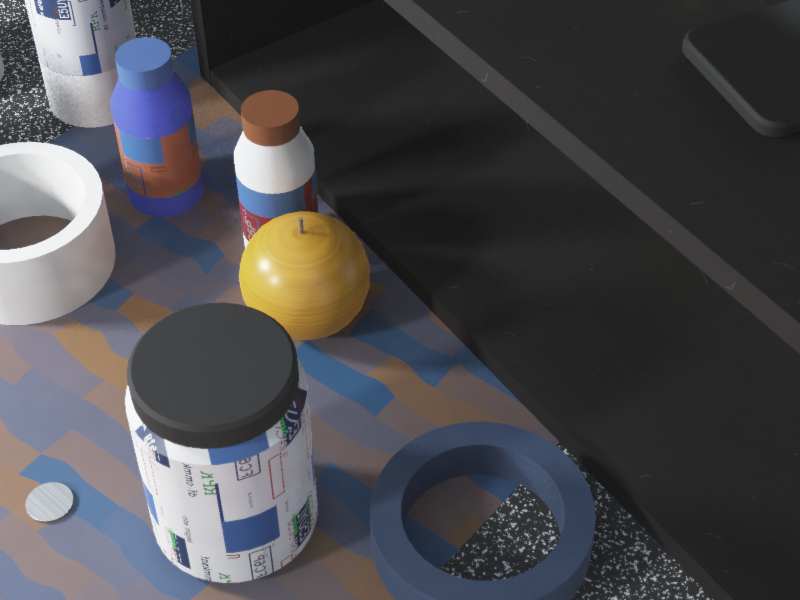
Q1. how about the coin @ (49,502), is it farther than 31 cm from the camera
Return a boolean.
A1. true

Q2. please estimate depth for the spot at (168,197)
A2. about 84.6 cm

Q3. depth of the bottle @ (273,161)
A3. about 77.1 cm

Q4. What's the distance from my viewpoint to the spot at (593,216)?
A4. about 83.4 cm

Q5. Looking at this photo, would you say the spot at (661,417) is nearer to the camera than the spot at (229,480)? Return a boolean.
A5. false

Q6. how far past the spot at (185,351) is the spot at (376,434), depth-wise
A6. about 11.5 cm

